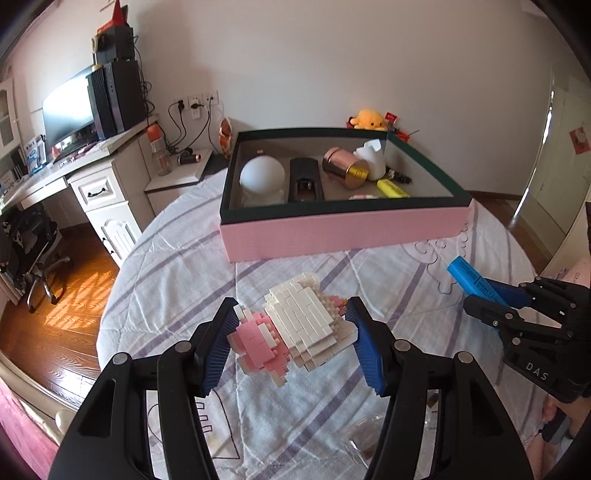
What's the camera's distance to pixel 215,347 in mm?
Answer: approx. 77 mm
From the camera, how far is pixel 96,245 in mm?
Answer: approx. 1254 mm
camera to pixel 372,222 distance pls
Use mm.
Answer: approx. 205 mm
